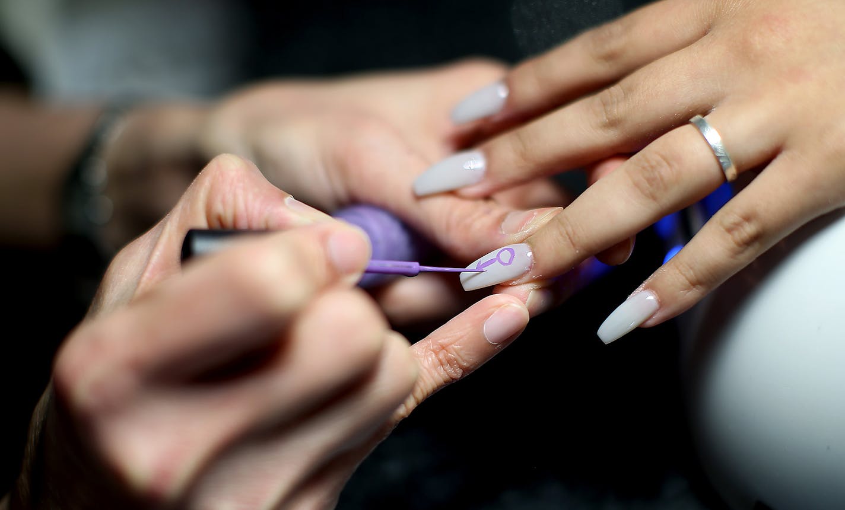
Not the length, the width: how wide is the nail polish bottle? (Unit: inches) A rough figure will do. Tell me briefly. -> The width of the nail polish bottle is 1 inch.
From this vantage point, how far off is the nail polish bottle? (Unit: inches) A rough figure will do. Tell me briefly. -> The range from the camera to the nail polish bottle is 11 inches.
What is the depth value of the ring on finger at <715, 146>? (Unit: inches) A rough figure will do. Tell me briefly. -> The depth of the ring on finger at <715, 146> is 10 inches.
